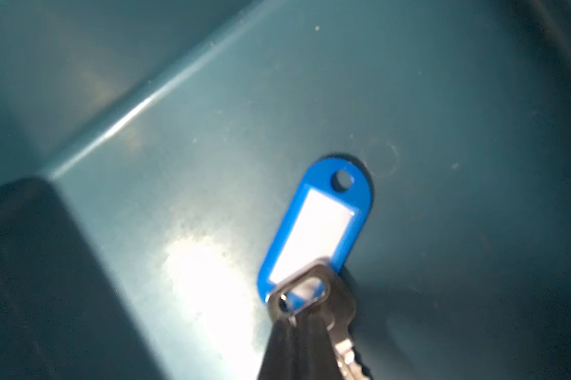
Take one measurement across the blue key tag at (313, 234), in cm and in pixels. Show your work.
Physical size ≈ 2.2 cm
Edges: (282, 219), (348, 252)
Size in pixels = √((348 − 282)² + (252 − 219)²) = 74 px
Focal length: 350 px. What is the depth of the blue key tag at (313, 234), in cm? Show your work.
Distance from the camera = focal length × physical size ÷ size in pixels = 350 × 2.2 ÷ 74 = 10.4 cm
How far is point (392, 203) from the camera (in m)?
0.107
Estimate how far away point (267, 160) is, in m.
0.111
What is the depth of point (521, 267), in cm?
10.4
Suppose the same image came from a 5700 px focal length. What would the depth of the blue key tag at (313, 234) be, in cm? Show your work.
Distance from the camera = focal length × physical size ÷ size in pixels = 5700 × 2.2 ÷ 74 = 169.5 cm
